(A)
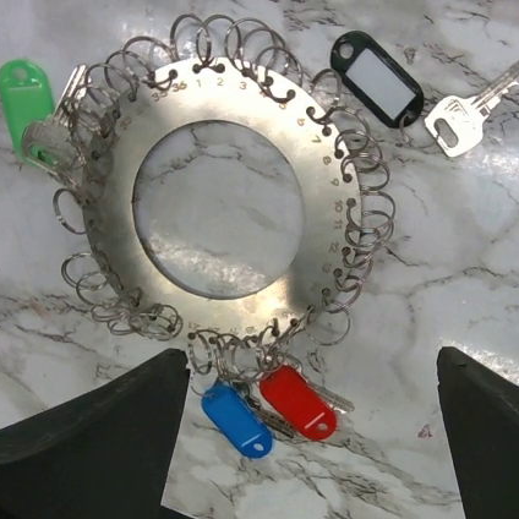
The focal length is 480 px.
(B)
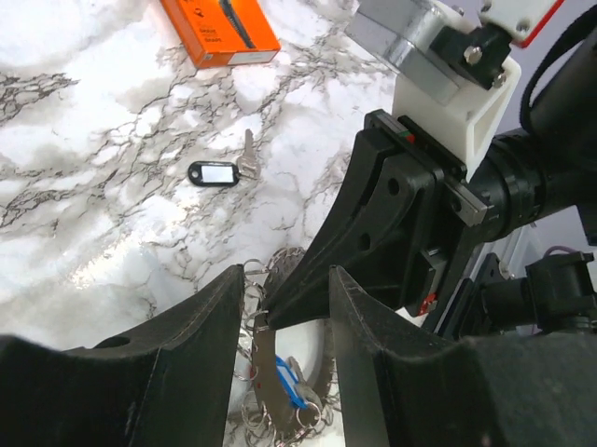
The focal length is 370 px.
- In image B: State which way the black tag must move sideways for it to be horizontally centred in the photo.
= right
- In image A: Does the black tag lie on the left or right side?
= right
